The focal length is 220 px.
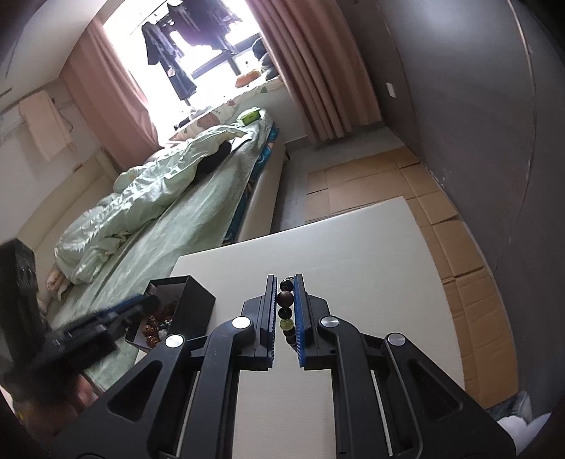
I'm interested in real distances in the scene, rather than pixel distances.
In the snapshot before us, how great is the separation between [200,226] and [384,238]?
451 millimetres

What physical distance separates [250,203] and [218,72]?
2282 millimetres

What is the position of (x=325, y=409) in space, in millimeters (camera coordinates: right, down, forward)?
(37, 160, 137)

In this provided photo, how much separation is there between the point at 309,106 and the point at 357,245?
1.44 metres

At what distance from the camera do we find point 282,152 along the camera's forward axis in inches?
59.61

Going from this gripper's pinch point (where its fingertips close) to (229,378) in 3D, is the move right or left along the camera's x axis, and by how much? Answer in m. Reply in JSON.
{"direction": "left", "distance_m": 0.017}

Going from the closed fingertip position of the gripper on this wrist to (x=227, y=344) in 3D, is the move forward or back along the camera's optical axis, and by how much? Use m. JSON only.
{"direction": "back", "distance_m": 0.064}

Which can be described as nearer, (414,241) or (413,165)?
(414,241)

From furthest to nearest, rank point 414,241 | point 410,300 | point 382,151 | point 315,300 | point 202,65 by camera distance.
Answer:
point 202,65 > point 382,151 > point 414,241 > point 410,300 > point 315,300

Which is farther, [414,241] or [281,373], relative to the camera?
[414,241]

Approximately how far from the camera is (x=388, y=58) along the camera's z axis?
2.476ft

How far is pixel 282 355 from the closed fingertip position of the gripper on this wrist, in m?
0.12

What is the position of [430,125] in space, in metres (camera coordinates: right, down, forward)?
(0.624, -0.427, 0.692)

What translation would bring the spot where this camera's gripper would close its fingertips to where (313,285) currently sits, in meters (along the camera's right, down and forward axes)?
(0.035, 0.033, 0.119)

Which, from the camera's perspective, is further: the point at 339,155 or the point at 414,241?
the point at 339,155

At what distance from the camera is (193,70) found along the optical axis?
203.0 cm

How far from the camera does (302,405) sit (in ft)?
0.49

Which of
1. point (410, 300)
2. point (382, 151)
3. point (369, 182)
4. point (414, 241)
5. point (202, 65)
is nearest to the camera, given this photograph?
point (410, 300)

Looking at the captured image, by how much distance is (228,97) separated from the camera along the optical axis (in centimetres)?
162.5

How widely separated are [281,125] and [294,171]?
459 millimetres

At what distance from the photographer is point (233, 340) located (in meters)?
0.07

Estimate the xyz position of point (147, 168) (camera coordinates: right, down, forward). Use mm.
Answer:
(-939, -399, 1258)

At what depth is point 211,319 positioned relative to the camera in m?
0.27

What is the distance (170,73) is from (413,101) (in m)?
2.13

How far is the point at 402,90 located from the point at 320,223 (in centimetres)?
101.3

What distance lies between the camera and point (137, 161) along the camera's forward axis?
1.85 meters

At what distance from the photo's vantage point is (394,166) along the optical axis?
3.464ft
